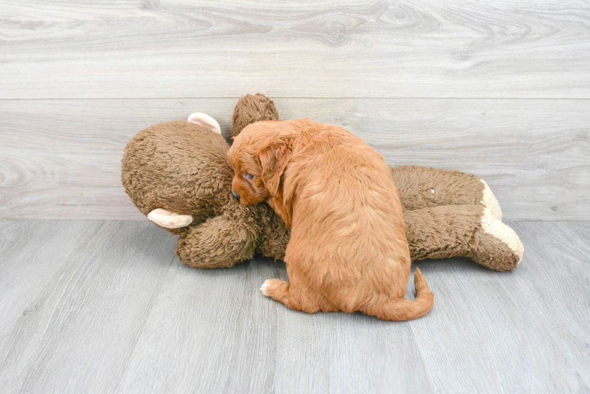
Estimate the physical length of the stuffed animal located at 239,233 from the picture.
A: 51.8 centimeters B: 33.6 centimeters
A: 51.8 centimeters
For my lab report, what is the width of the stuffed animal located at 239,233?
A: 14.0 centimeters B: 20.0 centimeters C: 9.8 centimeters
B: 20.0 centimeters
